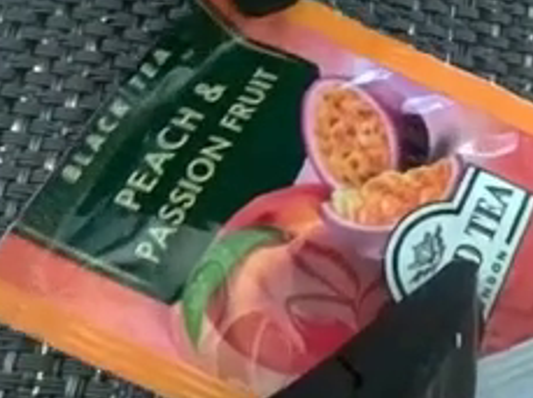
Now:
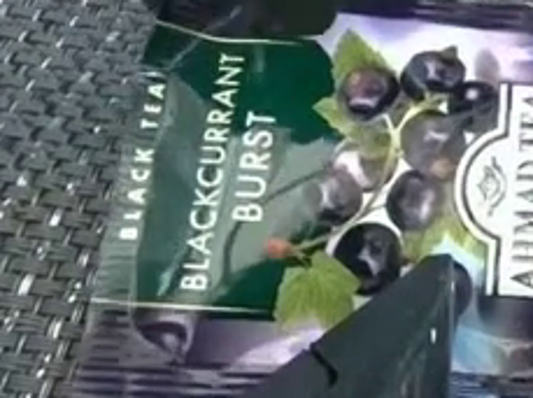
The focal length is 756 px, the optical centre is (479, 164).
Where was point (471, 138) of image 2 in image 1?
moved
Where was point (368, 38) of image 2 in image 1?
moved
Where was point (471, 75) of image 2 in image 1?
moved
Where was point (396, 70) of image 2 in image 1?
moved
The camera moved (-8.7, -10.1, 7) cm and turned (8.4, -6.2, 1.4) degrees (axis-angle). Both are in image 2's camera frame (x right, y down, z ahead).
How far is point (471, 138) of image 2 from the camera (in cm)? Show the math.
Same point in image 1: it moved, so can't triangulate
Depth ≈ 10.6 cm
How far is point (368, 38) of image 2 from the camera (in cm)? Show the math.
Same point in image 1: it moved, so can't triangulate
Depth ≈ 11.1 cm
